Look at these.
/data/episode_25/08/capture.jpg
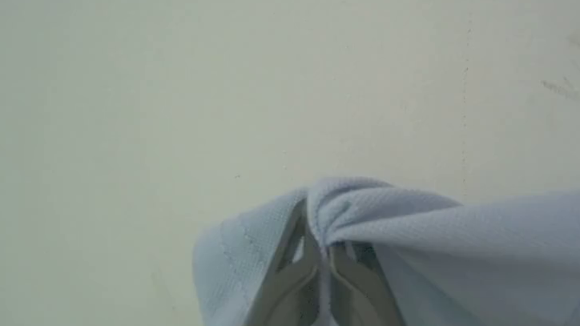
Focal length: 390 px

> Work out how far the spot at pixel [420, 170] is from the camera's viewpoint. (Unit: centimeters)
22.7 centimetres.
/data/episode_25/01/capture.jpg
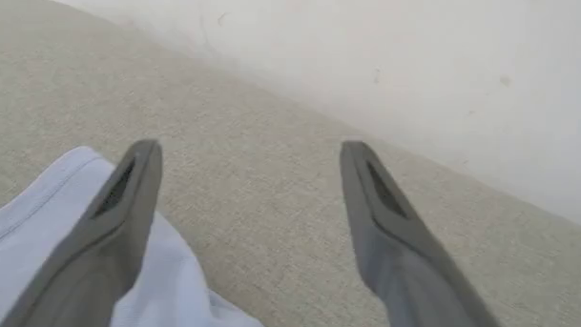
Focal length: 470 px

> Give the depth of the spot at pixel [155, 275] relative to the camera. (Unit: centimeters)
28.2 centimetres.
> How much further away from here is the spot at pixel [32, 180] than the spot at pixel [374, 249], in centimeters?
23.7 centimetres.
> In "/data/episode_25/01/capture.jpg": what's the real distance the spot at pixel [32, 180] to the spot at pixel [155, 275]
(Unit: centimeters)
12.2 centimetres.
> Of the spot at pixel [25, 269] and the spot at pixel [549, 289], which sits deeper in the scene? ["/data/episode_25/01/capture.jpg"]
The spot at pixel [549, 289].
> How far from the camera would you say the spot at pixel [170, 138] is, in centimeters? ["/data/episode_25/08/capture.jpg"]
24.9 centimetres.
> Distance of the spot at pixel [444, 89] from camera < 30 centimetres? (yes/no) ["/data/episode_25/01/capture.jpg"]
No.
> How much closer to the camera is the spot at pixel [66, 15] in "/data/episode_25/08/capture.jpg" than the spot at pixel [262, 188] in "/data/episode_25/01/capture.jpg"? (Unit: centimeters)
11.2 centimetres.
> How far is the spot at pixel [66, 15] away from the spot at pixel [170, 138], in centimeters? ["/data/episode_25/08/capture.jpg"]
9.3 centimetres.
